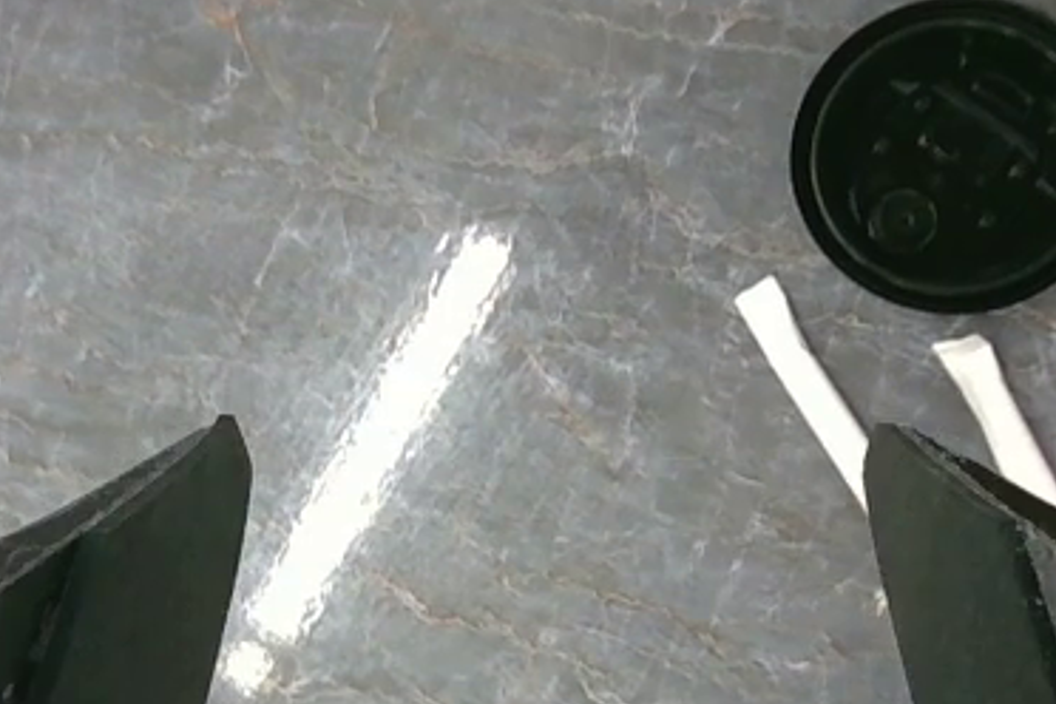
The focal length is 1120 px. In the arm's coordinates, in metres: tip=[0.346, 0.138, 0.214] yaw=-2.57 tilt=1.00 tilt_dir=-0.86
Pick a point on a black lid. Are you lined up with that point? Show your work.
Black lid: pixel (960, 132)
Where the gripper would land, going straight down: (699, 447)
Error right in the image: about 0.080 m
Error up in the image: about 0.091 m
Image right, in the arm's axes = (cos(yaw), sin(yaw)) = (cos(-2.57), sin(-2.57)) = (-0.841, -0.541)
Image up, in the arm's axes = (-sin(yaw), cos(yaw)) = (0.541, -0.841)
Move = error right * image right + error up * image up = 0.080 * (-0.841, -0.541) + 0.091 * (0.541, -0.841) = (-0.018, -0.120) m
Target = tip + move = (0.346, 0.138) + (-0.018, -0.120) = (0.328, 0.018) m
Length of the move = sqrt((-0.018)^2 + (-0.120)^2) = 0.121 m
Lined up (within 0.02 m)? 0.121 >= 0.02, so no
